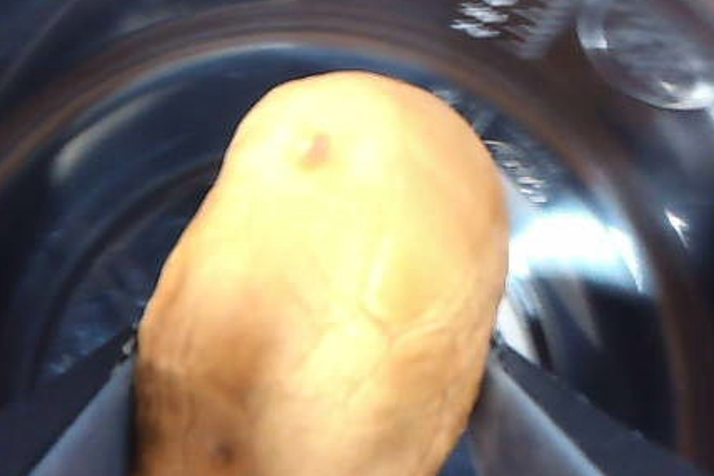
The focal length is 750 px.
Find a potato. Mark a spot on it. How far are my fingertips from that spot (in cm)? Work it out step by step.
Where the fingertips would meet: pixel (314, 344), depth ≈ 13.4 cm
Potato: pixel (322, 333), depth ≈ 9.3 cm
Ahead = object depth - fingertip depth = 9.3 - 13.4 = -4.1 cm
Right of the fingertips ≈ 0.1 cm
Down from the fingertips ≈ -0.9 cm
Total distance = √(ahead² + right² + down²) = √((-4.1)² + 0.1² + (-0.9)²) = 4.2 cm
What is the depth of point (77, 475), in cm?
9.3
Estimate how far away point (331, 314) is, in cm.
9.3
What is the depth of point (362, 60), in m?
0.183
